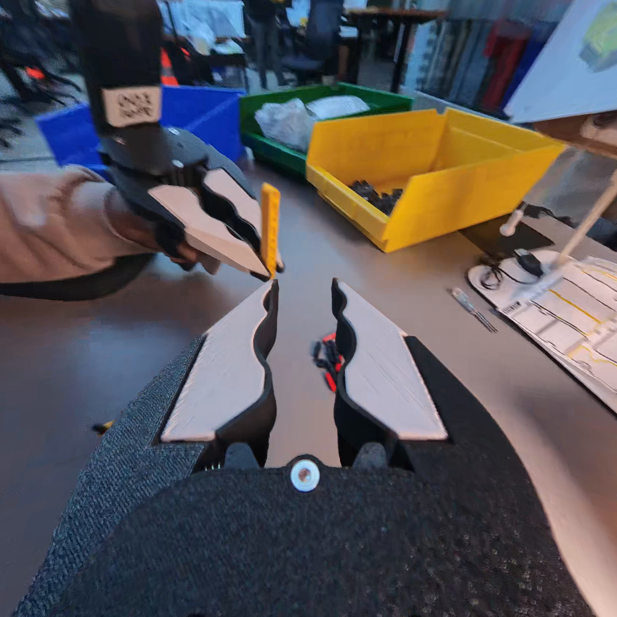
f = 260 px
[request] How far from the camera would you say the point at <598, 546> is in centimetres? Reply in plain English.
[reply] The camera is 15.5 cm from the point at <598, 546>.
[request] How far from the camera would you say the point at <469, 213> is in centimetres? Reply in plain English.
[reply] The camera is 36.6 cm from the point at <469, 213>.
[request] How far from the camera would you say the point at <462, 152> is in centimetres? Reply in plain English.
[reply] The camera is 46.5 cm from the point at <462, 152>.
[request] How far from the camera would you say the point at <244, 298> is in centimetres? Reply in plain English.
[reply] The camera is 28.4 cm from the point at <244, 298>.
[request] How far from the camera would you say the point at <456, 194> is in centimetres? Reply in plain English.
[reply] The camera is 31.5 cm from the point at <456, 194>.
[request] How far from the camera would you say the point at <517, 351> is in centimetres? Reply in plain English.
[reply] The camera is 24.7 cm from the point at <517, 351>.
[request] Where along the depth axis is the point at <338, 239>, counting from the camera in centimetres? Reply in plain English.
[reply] I'd estimate 36.3 cm.
